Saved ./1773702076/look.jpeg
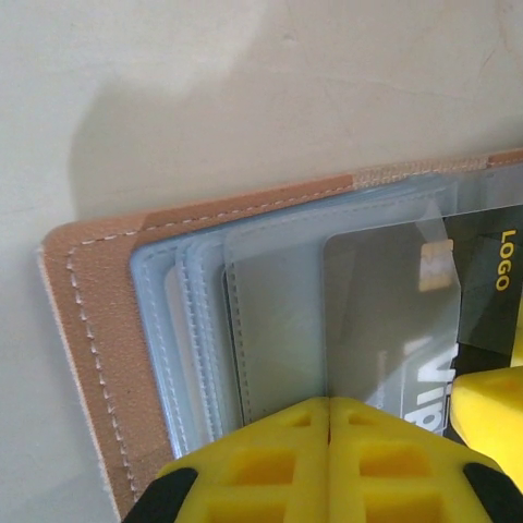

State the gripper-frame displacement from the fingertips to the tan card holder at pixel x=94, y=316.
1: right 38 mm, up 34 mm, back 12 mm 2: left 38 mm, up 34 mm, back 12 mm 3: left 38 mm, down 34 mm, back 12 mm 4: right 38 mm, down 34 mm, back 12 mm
2: left 38 mm, up 34 mm, back 12 mm
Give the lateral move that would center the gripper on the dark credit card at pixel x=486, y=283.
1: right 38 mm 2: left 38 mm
1: right 38 mm
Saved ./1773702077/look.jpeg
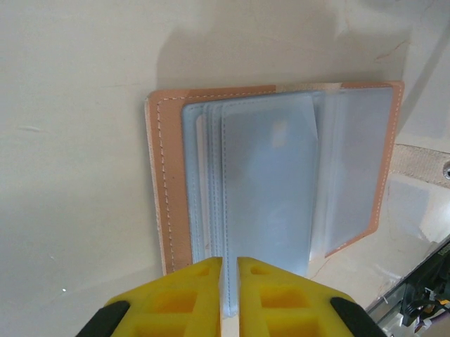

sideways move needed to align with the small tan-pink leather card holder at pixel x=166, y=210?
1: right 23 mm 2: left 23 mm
2: left 23 mm
